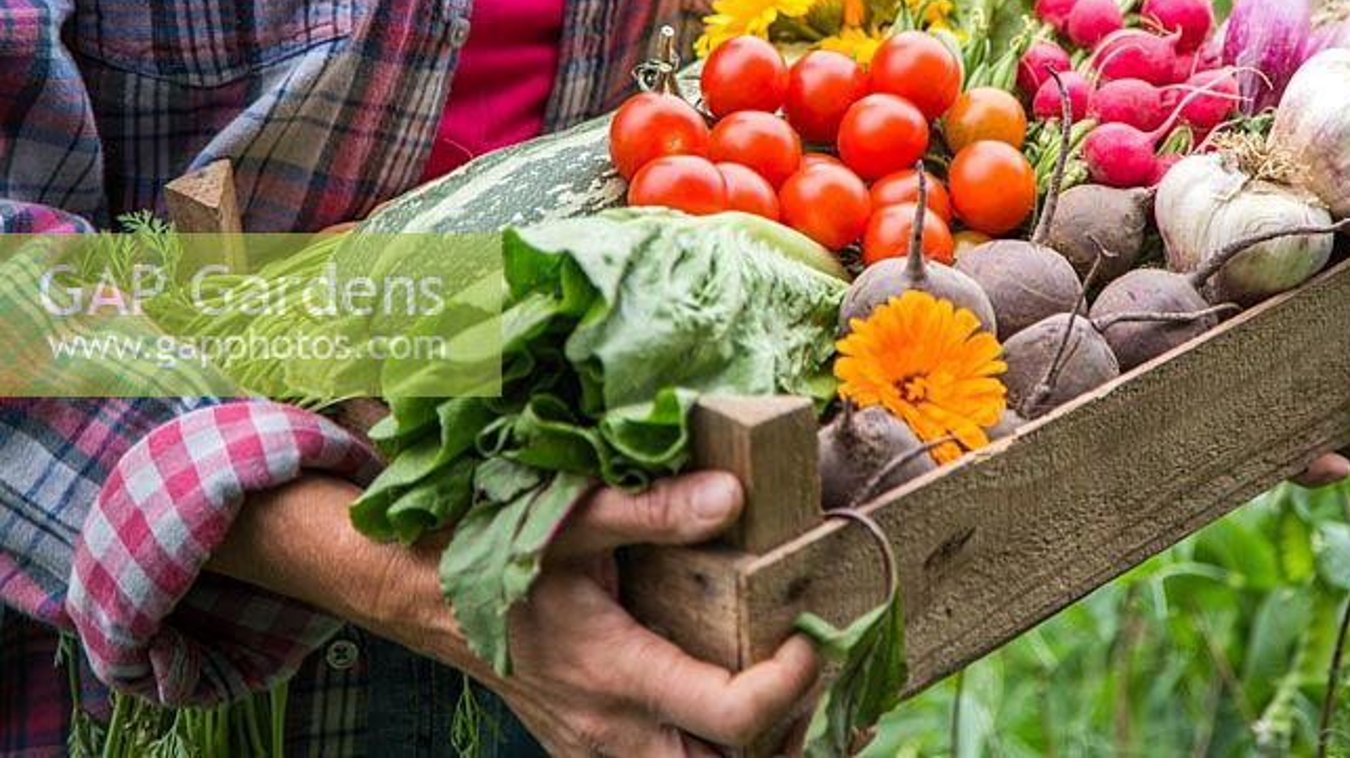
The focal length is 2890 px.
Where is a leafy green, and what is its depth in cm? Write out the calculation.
Pixel: (591, 383)
Edge pixels: (381, 538), (792, 232)
Size in the image = √((792 - 381)² + (538 - 232)²) = 512 px
True size ≈ 19.8 cm
Distance from the camera = focal length × true size / size in the image = 2890 × 19.8 / 512 = 111.8 cm
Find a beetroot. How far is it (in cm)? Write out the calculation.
Pixel: (914, 278)
Edge pixels: (847, 288), (983, 288)
Size in the image = 983 - 847 = 136 px
True size ≈ 5.6 cm
Distance from the camera = focal length × true size / size in the image = 2890 × 5.6 / 136 = 119.0 cm
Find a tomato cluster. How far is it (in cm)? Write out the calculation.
Pixel: (832, 145)
Edge pixels: (609, 133), (1025, 158)
Size in the image = √((1025 - 609)² + (158 - 133)²) = 417 px
True size ≈ 18.8 cm
Distance from the camera = focal length × true size / size in the image = 2890 × 18.8 / 417 = 130.3 cm
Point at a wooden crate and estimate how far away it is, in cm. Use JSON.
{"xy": [1097, 446], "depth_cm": 121.8}
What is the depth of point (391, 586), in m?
1.157
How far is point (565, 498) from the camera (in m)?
1.091
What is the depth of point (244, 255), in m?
1.316
